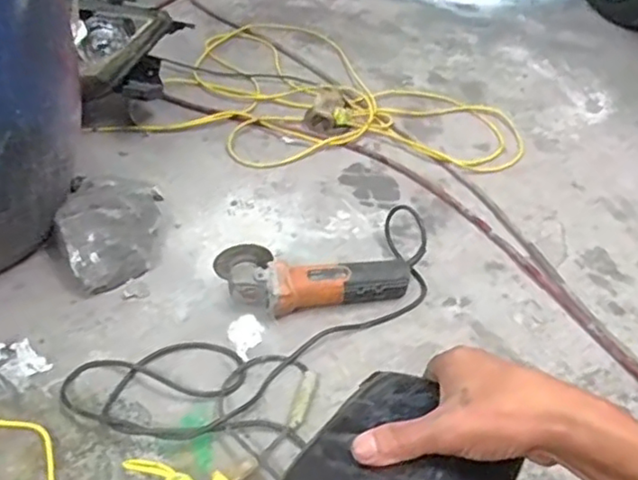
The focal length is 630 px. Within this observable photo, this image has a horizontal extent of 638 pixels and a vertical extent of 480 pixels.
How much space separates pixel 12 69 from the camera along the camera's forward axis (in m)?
0.755

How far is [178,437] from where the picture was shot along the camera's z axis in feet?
2.559

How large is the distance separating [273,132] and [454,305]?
1.780 ft

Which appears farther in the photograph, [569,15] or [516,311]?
[569,15]

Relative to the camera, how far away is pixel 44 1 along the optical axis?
2.593 ft

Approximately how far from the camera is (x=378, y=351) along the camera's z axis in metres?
0.907

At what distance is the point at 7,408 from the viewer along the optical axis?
0.813m

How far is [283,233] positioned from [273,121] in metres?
0.333

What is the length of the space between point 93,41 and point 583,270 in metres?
1.018

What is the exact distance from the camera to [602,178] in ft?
4.185

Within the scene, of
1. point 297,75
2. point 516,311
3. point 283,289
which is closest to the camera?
point 283,289

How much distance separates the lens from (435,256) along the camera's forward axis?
107.7 cm

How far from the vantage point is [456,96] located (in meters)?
1.469

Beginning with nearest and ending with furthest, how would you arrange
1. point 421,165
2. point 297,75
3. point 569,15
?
1. point 421,165
2. point 297,75
3. point 569,15

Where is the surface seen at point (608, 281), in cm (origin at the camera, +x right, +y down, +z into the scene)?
(49.4, 7.0, 106.8)

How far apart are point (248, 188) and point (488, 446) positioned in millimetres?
871

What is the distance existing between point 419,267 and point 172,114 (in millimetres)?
613

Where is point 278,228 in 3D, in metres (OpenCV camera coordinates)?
(-0.071, -0.020, 1.106)

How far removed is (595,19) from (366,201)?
1.129 metres

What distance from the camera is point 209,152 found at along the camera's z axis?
1.220 metres

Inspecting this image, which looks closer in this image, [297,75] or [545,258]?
[545,258]

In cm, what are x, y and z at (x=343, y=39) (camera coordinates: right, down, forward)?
(6.6, -53.5, 167.0)
